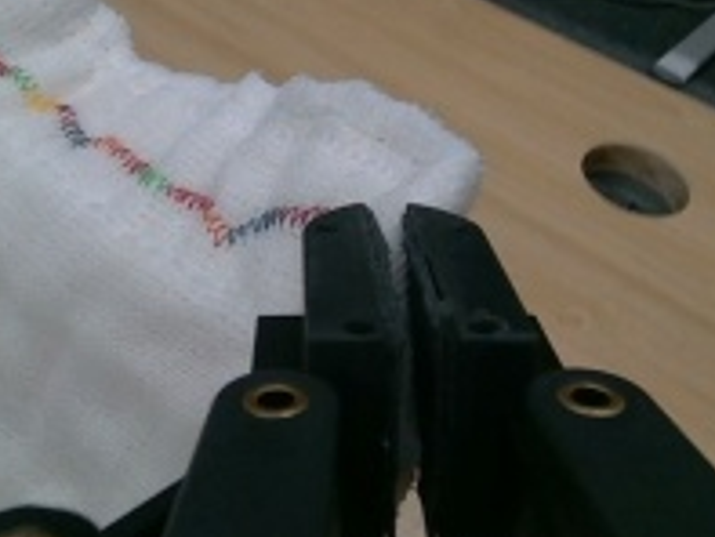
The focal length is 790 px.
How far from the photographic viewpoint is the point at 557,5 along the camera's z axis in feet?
5.855

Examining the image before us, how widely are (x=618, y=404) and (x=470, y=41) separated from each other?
0.383 meters

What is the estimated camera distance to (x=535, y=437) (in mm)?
67

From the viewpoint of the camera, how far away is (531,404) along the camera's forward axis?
0.225ft

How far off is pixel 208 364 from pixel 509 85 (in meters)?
0.322

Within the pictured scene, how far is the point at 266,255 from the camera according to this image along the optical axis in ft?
0.401

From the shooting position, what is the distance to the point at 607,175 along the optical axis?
0.384m

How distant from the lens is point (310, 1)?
429 mm

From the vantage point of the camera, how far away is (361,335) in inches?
2.93

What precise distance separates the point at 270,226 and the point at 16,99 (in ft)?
0.259

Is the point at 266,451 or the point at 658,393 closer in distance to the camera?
the point at 266,451

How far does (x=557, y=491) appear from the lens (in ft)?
0.207

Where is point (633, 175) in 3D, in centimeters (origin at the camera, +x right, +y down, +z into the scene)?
(13.4, -4.5, 38.7)

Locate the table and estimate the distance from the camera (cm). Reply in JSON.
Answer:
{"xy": [640, 183], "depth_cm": 38.5}

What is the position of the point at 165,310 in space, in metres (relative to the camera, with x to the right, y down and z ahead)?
(-0.030, 0.006, 0.122)

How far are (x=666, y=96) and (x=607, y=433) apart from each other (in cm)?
39.2

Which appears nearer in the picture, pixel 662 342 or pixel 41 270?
pixel 41 270

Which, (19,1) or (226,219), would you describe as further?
(19,1)
